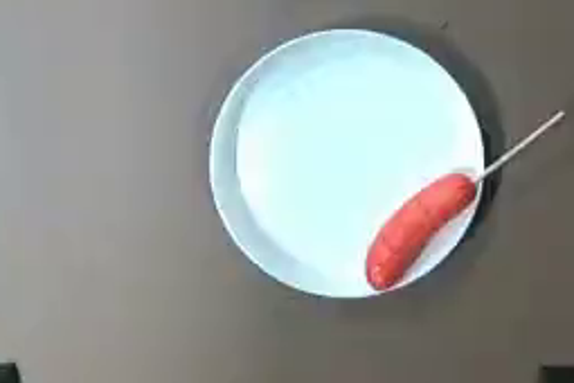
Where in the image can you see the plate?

x=309, y=145

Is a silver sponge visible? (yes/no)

No.

